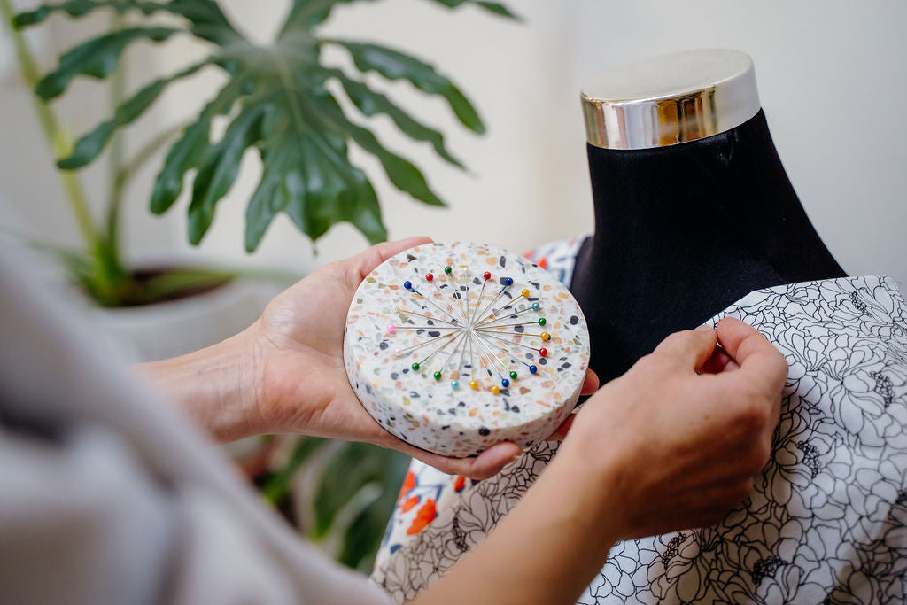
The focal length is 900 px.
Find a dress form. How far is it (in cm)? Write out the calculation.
Location: (683, 203)
Edges: (624, 372), (708, 50)
Size in the image = √((708 − 624)² + (372 − 50)²) = 333 px
True size ≈ 16.7 cm
Distance from the camera = focal length × true size / size in the image = 900 × 16.7 / 333 = 45.1 cm
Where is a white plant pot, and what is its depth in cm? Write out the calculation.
Location: (185, 321)
Edges: (111, 337), (279, 289)
Size in the image = √((279 − 111)² + (337 − 289)²) = 175 px
True size ≈ 17.0 cm
Distance from the camera = focal length × true size / size in the image = 900 × 17.0 / 175 = 87.4 cm
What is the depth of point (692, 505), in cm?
39.0
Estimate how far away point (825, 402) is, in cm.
41.3
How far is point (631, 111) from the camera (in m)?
0.432
